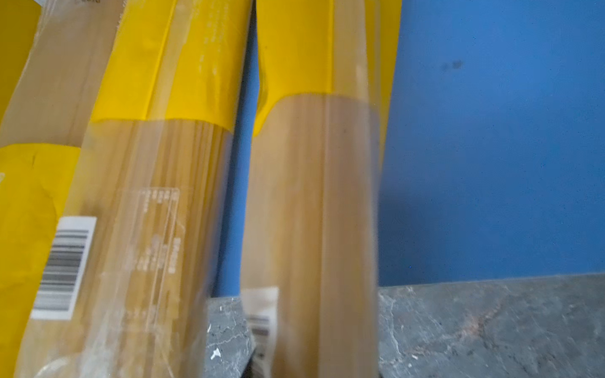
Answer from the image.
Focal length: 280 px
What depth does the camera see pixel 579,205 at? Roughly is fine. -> 4 inches
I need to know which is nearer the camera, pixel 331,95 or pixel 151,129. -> Pixel 331,95
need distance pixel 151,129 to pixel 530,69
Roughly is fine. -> 7 inches
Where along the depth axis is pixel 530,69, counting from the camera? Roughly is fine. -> 5 inches
